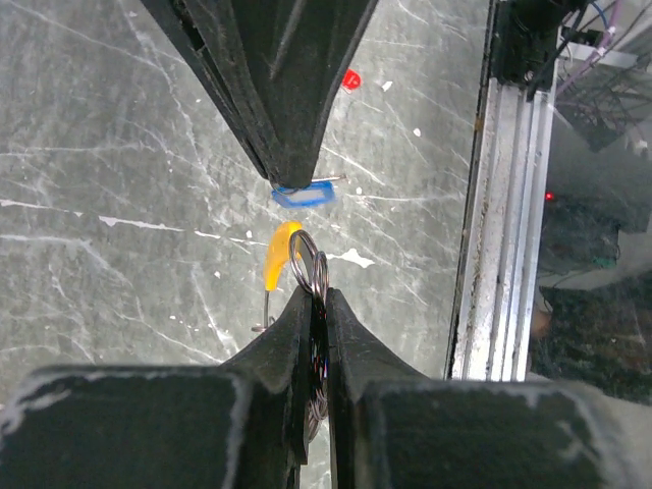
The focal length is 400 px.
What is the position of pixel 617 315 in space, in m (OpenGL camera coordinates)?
(0.366, -0.085, -0.493)

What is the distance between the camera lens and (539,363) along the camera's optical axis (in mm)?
480

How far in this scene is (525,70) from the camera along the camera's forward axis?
0.513 m

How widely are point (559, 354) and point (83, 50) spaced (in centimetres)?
69.5

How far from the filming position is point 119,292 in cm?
45.8

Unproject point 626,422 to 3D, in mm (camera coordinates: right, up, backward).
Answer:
(366, -213, -481)

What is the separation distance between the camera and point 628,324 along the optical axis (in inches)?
19.40

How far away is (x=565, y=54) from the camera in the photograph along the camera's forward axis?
0.531 m

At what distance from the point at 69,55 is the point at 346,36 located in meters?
0.524

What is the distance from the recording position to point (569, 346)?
484mm

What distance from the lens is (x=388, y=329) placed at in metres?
0.473

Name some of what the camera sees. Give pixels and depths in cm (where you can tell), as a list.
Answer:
- keyring (310, 260)
- blue key (306, 194): 13.5 cm

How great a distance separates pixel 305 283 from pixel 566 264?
0.474 m

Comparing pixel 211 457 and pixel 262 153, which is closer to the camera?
pixel 211 457

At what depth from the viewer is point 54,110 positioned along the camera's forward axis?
47.7 cm

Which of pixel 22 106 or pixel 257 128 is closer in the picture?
pixel 257 128

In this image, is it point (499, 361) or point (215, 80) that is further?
point (499, 361)

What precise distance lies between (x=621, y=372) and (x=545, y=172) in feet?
0.867
